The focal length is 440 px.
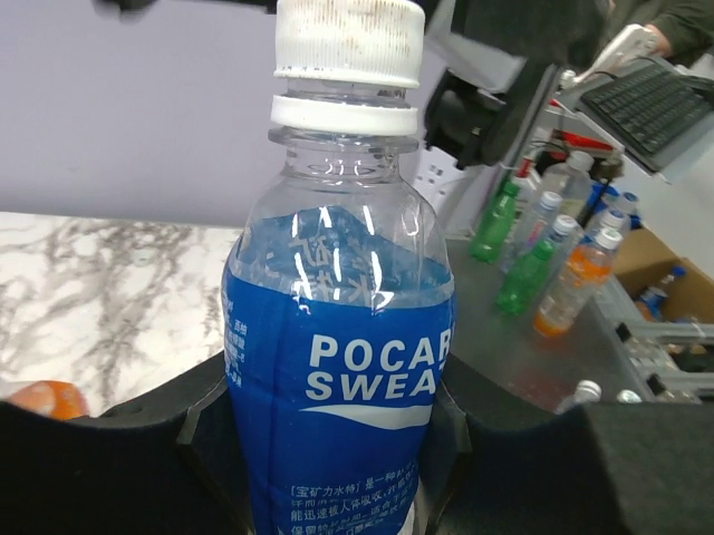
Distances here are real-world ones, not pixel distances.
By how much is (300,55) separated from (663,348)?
94.5 centimetres

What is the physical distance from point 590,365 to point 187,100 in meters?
0.81

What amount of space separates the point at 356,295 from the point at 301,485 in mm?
43

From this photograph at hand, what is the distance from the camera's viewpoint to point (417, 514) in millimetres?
105

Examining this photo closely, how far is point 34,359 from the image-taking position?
1.927 ft

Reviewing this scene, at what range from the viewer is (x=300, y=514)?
0.09 meters

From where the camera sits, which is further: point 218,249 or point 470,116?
point 218,249

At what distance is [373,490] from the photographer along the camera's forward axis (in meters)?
0.10

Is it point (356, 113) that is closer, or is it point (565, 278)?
point (356, 113)

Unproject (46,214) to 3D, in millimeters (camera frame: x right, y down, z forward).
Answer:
(-604, -112, 831)

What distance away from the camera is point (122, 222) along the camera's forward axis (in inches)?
31.60

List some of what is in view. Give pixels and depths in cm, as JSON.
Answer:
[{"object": "blue bottle", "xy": [339, 357], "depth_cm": 8.1}]

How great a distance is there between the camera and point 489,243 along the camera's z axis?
867 mm

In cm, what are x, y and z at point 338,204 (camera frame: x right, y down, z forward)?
(-0.4, -1.4, 8.7)

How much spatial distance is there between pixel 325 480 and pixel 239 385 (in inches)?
1.05

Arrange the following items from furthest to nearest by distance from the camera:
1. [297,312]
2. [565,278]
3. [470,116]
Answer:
1. [565,278]
2. [470,116]
3. [297,312]

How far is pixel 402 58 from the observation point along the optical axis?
8.3cm

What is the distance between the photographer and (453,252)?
0.91 meters
